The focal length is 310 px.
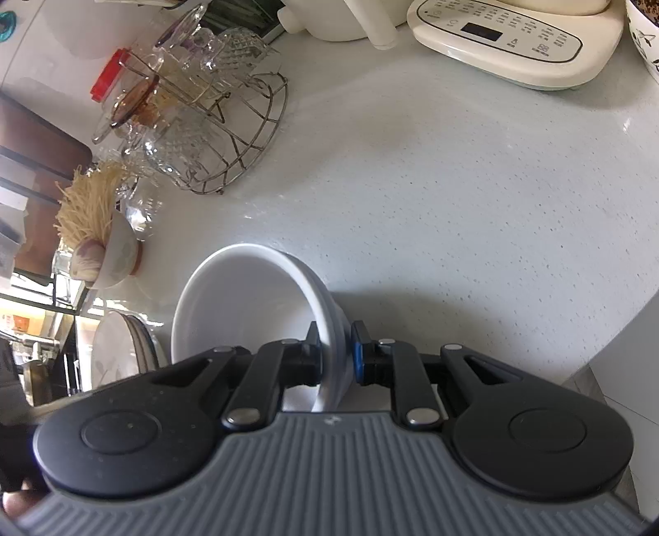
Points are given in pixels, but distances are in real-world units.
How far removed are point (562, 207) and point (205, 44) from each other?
31.8 centimetres

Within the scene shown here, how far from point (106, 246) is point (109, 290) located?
0.158 metres

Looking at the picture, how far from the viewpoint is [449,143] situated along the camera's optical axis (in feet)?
0.624

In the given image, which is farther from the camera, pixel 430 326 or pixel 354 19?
pixel 354 19

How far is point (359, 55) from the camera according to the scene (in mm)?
255

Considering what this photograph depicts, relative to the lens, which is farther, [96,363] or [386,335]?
[96,363]

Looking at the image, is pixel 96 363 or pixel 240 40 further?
pixel 96 363

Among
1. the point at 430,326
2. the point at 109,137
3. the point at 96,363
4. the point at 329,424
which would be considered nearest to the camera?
the point at 329,424

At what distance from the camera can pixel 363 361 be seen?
97 mm

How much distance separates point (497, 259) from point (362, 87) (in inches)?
7.29

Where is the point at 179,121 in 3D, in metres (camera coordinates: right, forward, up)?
(-0.134, 0.222, 0.116)

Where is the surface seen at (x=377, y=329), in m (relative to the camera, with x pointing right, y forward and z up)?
(0.027, 0.185, -0.046)

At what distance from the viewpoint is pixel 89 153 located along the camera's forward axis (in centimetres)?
37.5

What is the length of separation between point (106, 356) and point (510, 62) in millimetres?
504

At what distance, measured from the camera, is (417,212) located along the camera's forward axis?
0.626 ft

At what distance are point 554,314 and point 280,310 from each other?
0.162m

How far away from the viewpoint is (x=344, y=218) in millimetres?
217

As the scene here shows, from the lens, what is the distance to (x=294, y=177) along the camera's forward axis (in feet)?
0.826

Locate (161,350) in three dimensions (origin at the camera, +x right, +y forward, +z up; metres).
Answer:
(-0.178, 0.269, -0.098)

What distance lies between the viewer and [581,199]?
0.138 metres

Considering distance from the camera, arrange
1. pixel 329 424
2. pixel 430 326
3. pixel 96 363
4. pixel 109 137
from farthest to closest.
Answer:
pixel 109 137 > pixel 96 363 > pixel 430 326 > pixel 329 424

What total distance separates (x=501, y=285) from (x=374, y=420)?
0.436ft

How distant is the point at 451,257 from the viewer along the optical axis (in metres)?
0.173
